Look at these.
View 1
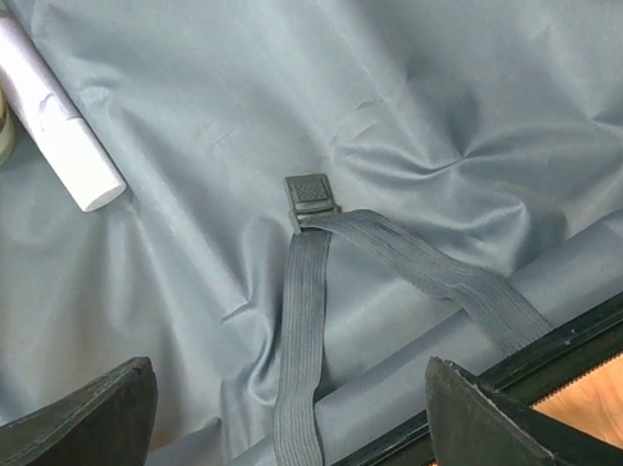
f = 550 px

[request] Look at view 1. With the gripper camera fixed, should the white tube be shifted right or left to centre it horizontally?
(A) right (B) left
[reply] A
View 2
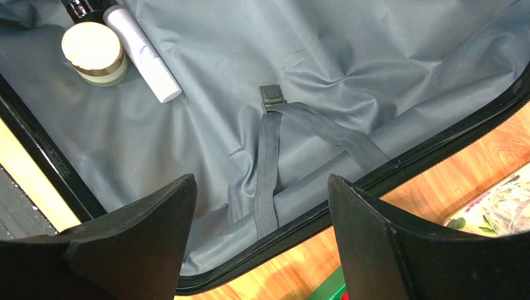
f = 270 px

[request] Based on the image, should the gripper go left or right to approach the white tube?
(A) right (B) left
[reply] B
